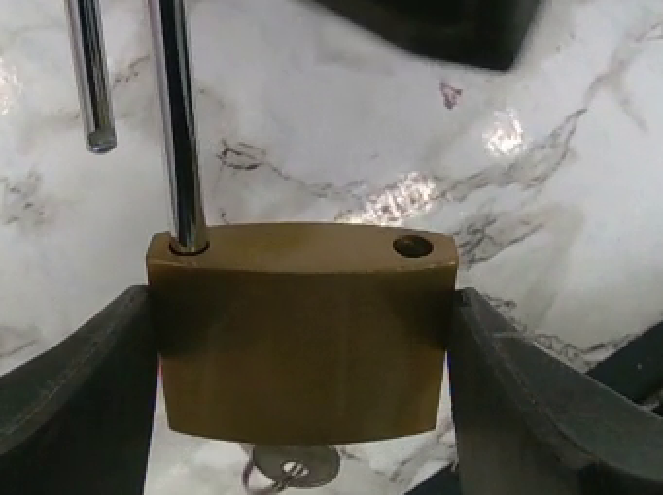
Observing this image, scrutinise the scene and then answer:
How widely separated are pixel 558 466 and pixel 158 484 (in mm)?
184

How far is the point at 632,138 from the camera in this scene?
0.256 metres

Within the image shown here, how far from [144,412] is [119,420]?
15 millimetres

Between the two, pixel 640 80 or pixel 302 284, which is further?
pixel 640 80

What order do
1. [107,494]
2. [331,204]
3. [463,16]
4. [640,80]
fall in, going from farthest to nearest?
1. [640,80]
2. [331,204]
3. [107,494]
4. [463,16]

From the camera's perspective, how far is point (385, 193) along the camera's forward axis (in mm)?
237

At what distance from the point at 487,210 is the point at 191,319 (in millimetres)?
134

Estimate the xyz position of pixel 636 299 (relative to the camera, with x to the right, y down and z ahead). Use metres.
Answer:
(0.107, 0.018, 0.266)

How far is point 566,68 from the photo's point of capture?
0.808ft

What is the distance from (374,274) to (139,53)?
0.117m

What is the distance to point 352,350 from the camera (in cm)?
14.0

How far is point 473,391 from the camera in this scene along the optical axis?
11.5 cm

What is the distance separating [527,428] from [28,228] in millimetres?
168

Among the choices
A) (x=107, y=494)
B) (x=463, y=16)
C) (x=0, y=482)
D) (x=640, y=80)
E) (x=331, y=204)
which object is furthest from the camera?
(x=640, y=80)

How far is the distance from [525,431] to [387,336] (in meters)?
0.056

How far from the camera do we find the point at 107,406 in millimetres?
108

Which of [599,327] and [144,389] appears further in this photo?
[599,327]

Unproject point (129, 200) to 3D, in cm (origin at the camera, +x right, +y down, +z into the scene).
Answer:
(-5.8, -1.3, 21.8)

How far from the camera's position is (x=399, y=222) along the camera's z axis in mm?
239

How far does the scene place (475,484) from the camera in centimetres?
11.5

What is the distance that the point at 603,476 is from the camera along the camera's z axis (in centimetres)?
6.2

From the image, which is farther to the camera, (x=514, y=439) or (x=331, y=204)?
(x=331, y=204)

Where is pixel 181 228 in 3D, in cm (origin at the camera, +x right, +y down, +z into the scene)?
(-2.7, -0.4, 13.8)
